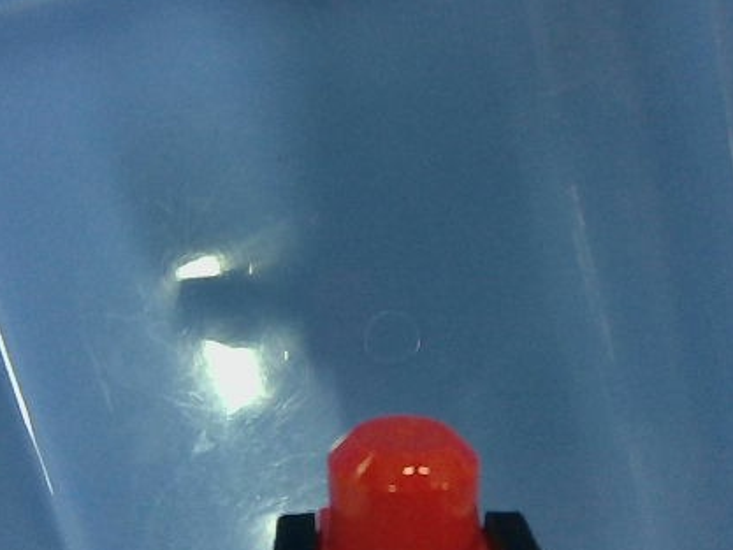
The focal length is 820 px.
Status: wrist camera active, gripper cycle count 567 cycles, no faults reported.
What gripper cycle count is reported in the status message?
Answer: 567 cycles
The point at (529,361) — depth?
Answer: Around 241 mm.
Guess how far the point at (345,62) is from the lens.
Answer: Around 222 mm.
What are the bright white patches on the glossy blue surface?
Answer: Reflections of light
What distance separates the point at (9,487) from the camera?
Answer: Around 224 mm.
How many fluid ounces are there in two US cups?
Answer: There are 16 US fluid ounces in two US cups.
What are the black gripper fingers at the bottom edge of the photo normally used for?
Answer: They are normally used for grasping and holding objects.
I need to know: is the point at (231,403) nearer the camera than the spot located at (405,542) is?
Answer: No.
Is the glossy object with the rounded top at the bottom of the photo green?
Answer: No, the object is not green.
